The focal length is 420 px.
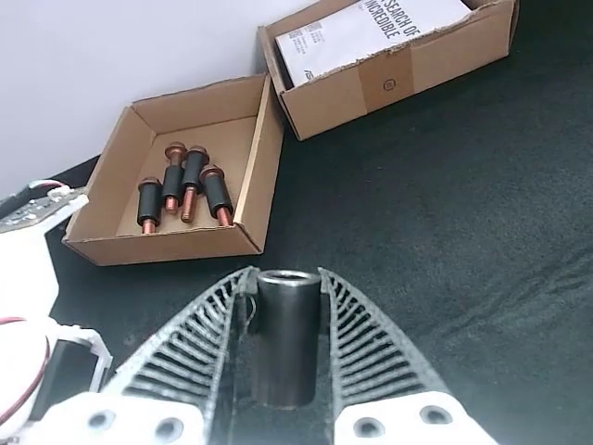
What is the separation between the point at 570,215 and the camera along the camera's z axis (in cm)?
24.8

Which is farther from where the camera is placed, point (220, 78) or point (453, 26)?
point (220, 78)

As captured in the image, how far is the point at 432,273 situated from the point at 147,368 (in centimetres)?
20.6

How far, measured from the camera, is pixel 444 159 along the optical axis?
0.305 m

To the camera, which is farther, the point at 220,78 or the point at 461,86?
the point at 220,78

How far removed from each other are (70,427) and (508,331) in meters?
0.218

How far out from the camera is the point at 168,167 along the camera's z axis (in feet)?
1.215

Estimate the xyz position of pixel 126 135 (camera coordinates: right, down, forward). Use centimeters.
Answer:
(-15.9, -7.7, 40.1)

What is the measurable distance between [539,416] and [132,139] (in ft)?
1.251

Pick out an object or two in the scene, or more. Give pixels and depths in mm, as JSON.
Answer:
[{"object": "dark metal sleeve", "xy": [288, 351], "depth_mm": 122}, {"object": "cardboard box", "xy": [263, 140], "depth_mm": 326}]

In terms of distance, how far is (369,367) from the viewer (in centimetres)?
9.2

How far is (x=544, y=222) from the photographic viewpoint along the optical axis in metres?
0.251

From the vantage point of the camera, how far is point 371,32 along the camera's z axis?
1.168 feet

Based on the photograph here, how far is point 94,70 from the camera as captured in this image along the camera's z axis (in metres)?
0.393

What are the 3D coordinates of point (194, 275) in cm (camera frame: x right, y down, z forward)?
(-7.8, 4.5, 32.7)

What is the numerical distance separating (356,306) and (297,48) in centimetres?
32.2

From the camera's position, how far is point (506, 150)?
0.289 m

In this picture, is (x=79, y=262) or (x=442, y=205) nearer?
(x=442, y=205)
